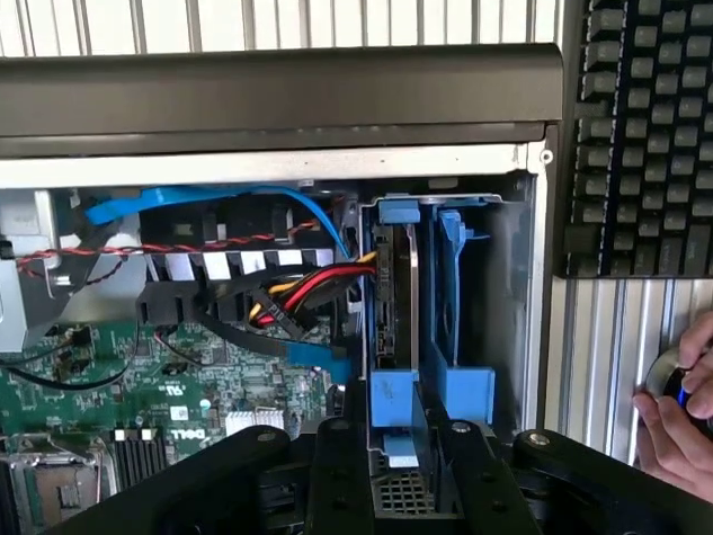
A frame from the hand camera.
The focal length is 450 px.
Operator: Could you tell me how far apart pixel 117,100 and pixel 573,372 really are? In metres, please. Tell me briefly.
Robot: Straight-line distance, pixel 117,100 to pixel 573,372: 0.370 m.
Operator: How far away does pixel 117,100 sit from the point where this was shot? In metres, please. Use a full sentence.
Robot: The distance between the camera and pixel 117,100 comes out to 0.160 m.
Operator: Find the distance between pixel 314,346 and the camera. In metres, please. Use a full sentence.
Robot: Looking through the camera, pixel 314,346 is about 0.152 m away.
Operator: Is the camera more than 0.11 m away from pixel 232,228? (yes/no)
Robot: Yes
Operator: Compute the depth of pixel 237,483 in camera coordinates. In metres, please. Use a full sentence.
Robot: In this image, the depth of pixel 237,483 is roughly 0.087 m.
